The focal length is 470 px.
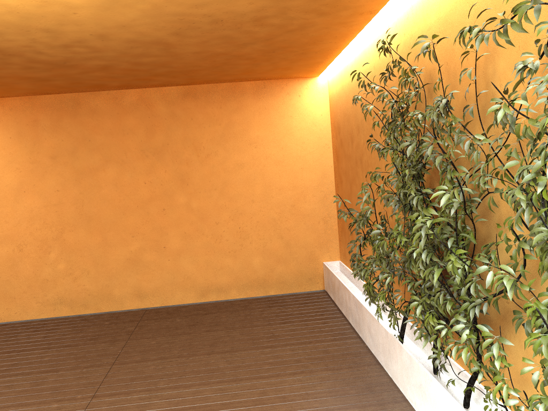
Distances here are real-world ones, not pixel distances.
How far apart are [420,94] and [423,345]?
164cm

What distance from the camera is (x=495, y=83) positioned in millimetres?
2482

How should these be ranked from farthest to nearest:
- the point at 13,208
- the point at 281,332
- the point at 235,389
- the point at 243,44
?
the point at 13,208 → the point at 281,332 → the point at 243,44 → the point at 235,389

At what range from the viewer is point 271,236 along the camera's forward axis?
22.0 ft

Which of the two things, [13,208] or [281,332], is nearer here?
[281,332]

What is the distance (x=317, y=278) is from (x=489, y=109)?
505 cm

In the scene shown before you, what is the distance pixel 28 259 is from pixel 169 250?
1.89m

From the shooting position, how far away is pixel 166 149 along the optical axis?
647cm

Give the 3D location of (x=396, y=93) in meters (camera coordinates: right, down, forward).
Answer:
(1.02, -0.93, 3.95)

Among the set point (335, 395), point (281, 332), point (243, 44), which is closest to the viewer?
point (335, 395)

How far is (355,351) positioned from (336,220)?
252cm

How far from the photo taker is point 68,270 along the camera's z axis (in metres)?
6.49

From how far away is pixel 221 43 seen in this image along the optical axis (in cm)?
439

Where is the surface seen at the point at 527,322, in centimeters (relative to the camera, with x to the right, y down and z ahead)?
(114, 52, 213)

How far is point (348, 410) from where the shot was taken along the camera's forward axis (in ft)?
11.4

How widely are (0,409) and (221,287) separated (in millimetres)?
3195

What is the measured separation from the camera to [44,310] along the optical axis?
6509 mm

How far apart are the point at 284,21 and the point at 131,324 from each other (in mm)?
4055

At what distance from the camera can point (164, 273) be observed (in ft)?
21.7

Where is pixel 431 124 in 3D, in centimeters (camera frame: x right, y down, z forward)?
(83, -43, 251)

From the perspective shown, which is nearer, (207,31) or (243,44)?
(207,31)

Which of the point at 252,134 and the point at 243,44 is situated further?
the point at 252,134

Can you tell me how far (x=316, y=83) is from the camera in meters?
6.57
